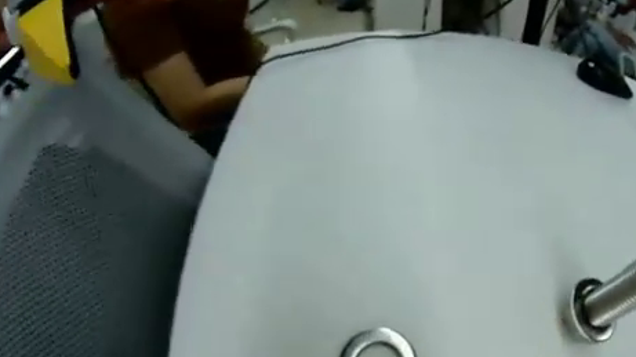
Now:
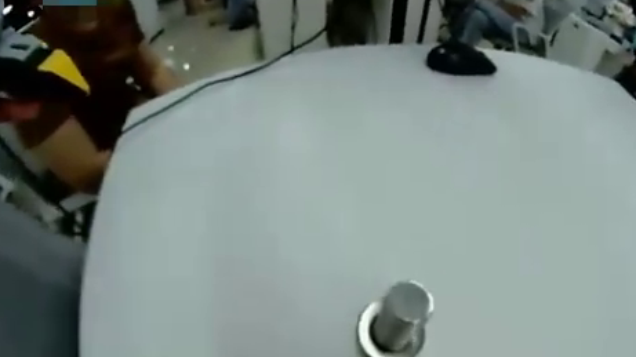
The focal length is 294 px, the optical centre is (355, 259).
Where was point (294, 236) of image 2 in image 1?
[492, 197]
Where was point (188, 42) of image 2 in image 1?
[294, 15]
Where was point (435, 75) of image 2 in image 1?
[581, 86]
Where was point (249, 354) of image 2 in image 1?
[441, 311]
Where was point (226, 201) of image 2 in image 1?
[411, 146]
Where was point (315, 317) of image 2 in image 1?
[515, 283]
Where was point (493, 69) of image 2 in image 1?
[629, 94]
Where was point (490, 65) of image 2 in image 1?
[627, 90]
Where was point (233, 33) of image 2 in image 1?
[342, 14]
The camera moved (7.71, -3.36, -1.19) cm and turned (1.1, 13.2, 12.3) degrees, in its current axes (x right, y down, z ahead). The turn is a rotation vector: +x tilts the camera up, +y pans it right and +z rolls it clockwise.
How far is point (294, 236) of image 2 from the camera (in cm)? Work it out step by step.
In image 1: (492, 197)
Lens distortion: too large to triangulate
Depth by eye: about 19.6 cm
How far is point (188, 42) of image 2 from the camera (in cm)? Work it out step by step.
In image 1: (294, 15)
Lens distortion: too large to triangulate
Depth by eye: about 243.8 cm
